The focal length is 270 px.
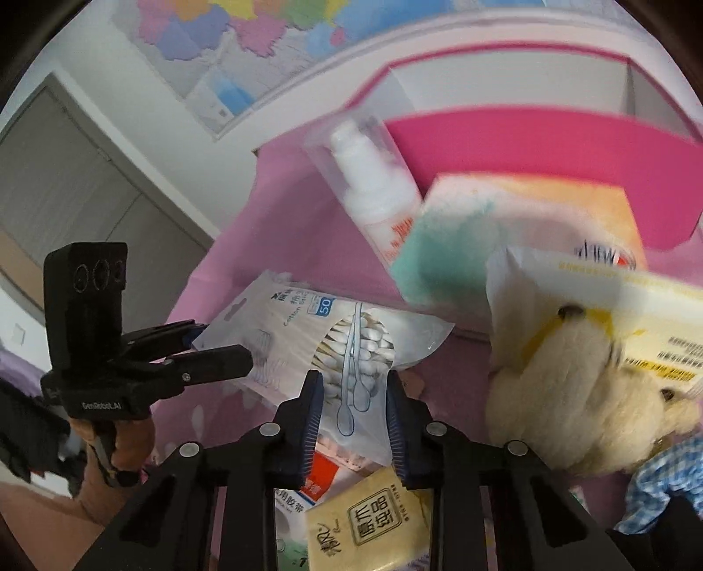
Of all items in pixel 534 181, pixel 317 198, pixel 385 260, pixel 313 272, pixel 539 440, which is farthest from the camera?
pixel 317 198

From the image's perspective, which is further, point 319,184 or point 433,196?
point 319,184

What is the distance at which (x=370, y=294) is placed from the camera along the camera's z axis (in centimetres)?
19.7

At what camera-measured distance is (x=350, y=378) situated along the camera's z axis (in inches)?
5.18

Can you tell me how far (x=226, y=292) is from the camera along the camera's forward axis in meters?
0.320

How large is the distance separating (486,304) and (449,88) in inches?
10.72

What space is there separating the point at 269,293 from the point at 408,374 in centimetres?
11.1

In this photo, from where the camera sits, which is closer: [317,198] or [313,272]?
[313,272]

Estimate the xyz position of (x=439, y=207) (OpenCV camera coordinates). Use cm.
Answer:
(4.6, -5.3, 13.3)

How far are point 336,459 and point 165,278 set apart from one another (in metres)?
1.333

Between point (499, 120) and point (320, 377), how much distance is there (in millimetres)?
159

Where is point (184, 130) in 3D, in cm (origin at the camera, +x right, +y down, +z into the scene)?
(-50.5, -53.3, 56.6)

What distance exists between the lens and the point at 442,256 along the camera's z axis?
119 mm

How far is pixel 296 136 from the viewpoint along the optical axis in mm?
425

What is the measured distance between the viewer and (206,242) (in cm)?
123.8

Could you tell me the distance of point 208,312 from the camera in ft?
1.061

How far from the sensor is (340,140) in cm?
11.7
